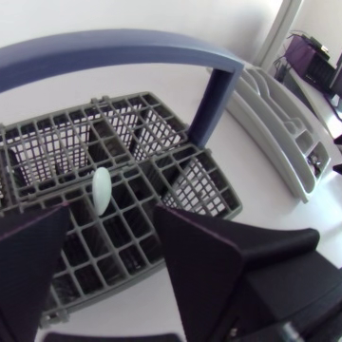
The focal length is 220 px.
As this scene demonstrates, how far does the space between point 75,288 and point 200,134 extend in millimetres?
142

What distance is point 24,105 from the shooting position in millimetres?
289

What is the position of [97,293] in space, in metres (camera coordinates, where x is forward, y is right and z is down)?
(0.103, -0.037, 0.071)

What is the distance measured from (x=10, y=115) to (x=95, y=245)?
0.948 feet

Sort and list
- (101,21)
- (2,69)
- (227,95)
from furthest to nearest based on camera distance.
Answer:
(101,21)
(227,95)
(2,69)

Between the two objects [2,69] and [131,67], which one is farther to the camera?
[131,67]

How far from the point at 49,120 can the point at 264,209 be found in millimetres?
345

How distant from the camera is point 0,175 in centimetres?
11.8

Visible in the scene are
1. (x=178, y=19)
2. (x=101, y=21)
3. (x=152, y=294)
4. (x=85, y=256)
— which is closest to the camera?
(x=85, y=256)

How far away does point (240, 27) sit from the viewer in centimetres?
86.4

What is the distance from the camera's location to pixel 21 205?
0.349 ft

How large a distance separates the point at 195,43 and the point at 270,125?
0.433 metres

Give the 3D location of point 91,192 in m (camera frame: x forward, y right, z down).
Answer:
(0.131, -0.050, 0.014)

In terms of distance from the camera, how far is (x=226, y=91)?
13.6cm

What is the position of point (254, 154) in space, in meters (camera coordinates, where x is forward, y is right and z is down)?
(0.415, 0.171, -0.030)

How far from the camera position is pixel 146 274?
4.80 inches

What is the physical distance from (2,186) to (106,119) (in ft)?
0.333

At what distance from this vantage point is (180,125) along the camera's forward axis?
19.4 cm

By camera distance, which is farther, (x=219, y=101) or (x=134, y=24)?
(x=134, y=24)

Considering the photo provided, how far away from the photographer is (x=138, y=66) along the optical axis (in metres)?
0.459

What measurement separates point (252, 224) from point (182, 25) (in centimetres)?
67.8

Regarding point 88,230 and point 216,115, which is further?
point 216,115

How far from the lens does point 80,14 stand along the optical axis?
1.282ft
